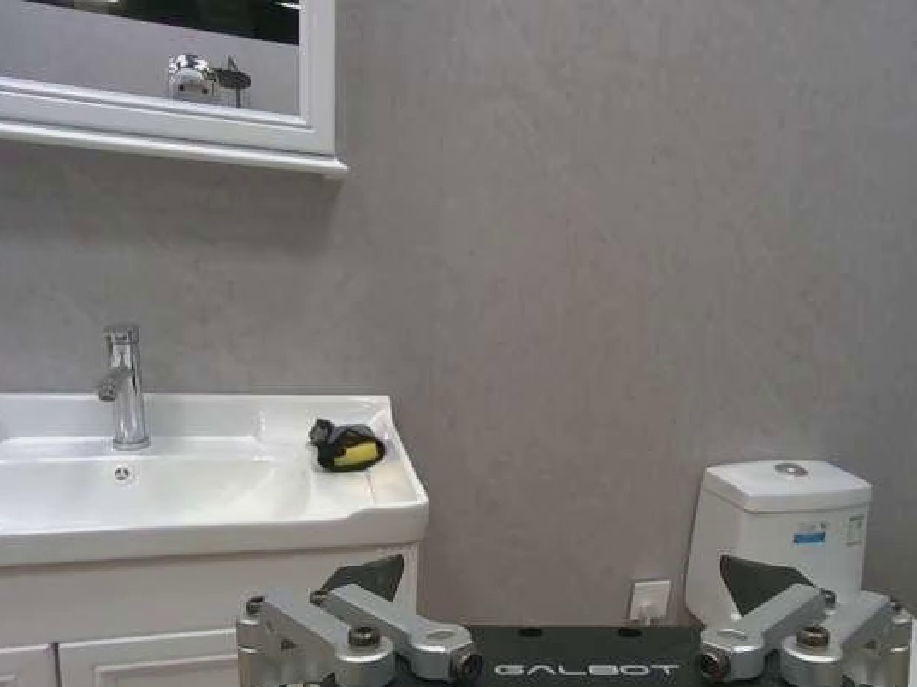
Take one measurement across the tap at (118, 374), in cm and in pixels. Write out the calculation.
Real span ~ 19.4 cm
Edges: (113, 325), (126, 449)
Span in the image = sqrt((126 - 113)**2 + (449 - 325)**2) = 125 px
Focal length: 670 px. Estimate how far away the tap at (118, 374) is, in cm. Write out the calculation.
Depth = focal length * real span / span in the image = 670 * 19.4 / 125 = 104.0 cm
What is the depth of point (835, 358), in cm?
151.8
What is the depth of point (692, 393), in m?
1.422
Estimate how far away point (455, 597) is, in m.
1.359
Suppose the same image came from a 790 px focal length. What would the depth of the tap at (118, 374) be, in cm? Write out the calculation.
Depth = focal length * real span / span in the image = 790 * 19.4 / 125 = 122.6 cm
